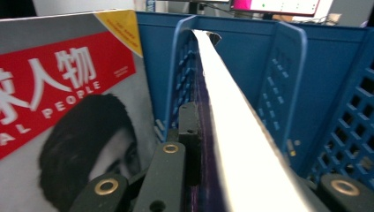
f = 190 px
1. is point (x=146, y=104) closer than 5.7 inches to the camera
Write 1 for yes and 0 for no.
0
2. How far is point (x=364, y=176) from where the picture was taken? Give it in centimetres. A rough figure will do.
Roughly 16 centimetres.
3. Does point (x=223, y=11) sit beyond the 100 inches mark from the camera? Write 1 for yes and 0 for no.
0
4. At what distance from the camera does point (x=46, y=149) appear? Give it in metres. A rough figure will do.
Roughly 0.12 metres.
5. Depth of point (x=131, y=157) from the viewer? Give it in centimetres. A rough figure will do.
Roughly 21 centimetres.
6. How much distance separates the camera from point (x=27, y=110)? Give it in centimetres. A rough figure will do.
Roughly 11 centimetres.
